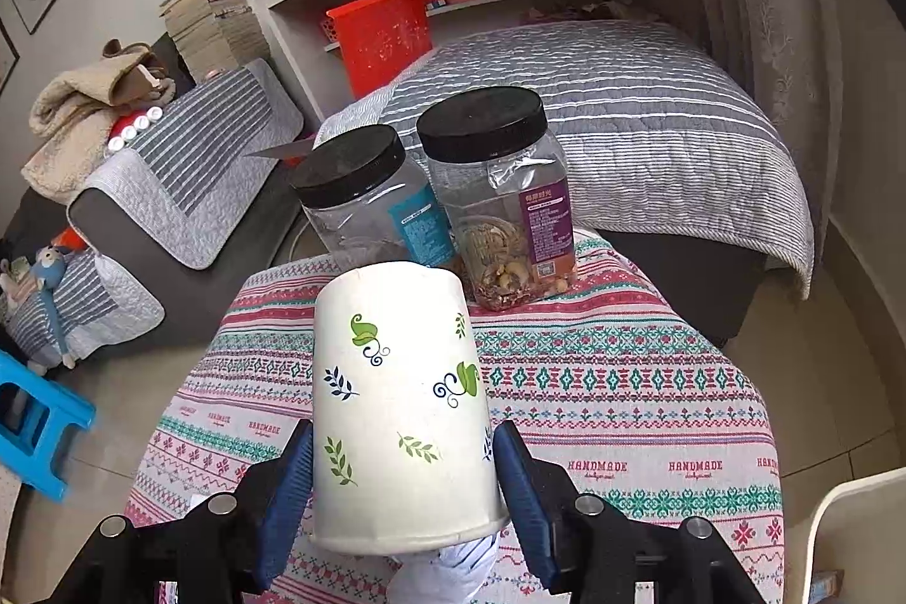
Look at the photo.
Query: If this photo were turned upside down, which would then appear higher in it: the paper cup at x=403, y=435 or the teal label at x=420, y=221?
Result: The paper cup
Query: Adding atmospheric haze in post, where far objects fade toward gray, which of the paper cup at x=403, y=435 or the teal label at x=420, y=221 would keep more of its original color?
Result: The paper cup
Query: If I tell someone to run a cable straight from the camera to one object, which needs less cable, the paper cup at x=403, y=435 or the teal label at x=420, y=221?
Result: The paper cup
